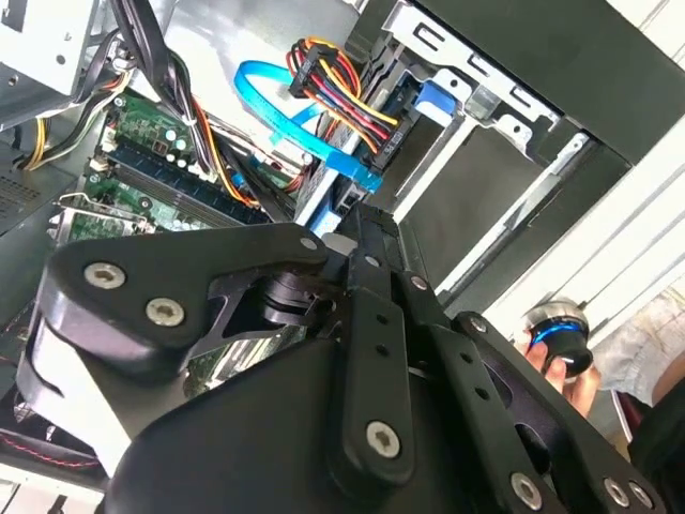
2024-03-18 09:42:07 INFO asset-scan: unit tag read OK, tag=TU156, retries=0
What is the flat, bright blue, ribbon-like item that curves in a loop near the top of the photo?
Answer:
It is a data cable.
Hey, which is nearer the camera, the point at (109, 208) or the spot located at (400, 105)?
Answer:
the spot located at (400, 105)
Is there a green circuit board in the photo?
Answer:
Yes, a green circuit board can be seen on the left side.
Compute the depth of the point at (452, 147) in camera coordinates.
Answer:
0.19 meters
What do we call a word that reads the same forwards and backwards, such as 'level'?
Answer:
It is called a palindrome.
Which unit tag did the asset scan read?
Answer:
The asset scan read the tag TU156.
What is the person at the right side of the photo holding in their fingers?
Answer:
They are holding a round black device with a glowing blue light.
